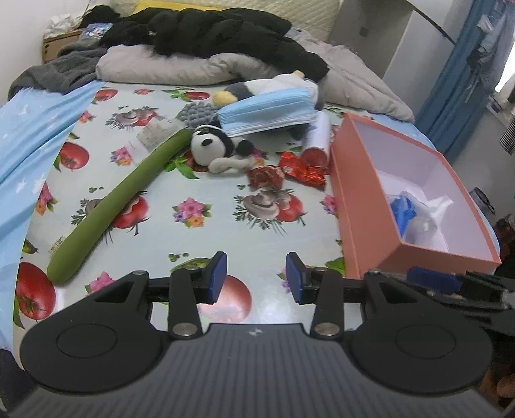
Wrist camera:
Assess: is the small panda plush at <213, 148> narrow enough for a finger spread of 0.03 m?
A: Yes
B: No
B

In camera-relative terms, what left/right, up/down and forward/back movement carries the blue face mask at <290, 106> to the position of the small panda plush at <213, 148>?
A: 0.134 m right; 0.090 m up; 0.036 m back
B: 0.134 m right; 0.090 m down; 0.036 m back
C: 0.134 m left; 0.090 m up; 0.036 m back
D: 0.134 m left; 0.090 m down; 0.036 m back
D

